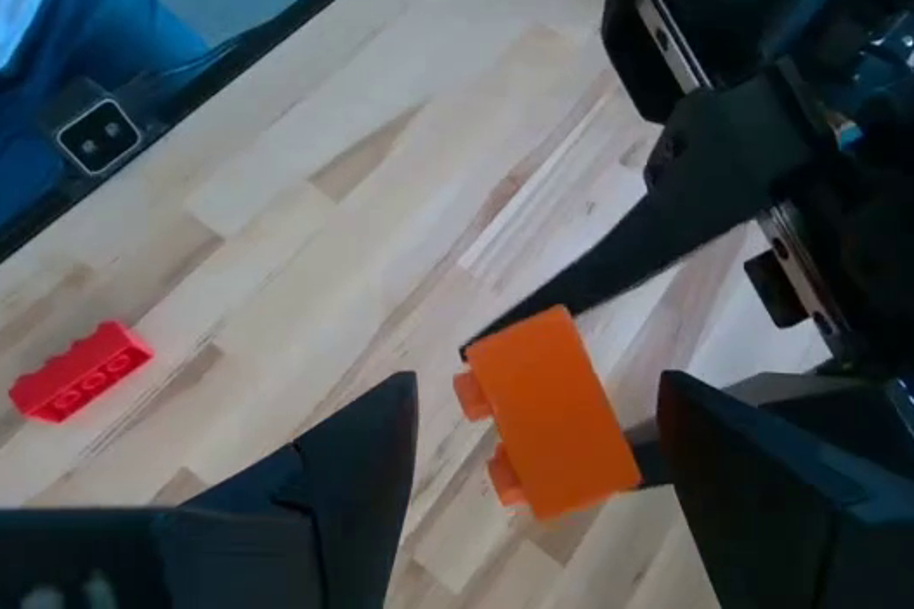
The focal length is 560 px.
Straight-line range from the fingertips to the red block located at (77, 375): 318 millimeters.
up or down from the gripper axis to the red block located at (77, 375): Down.
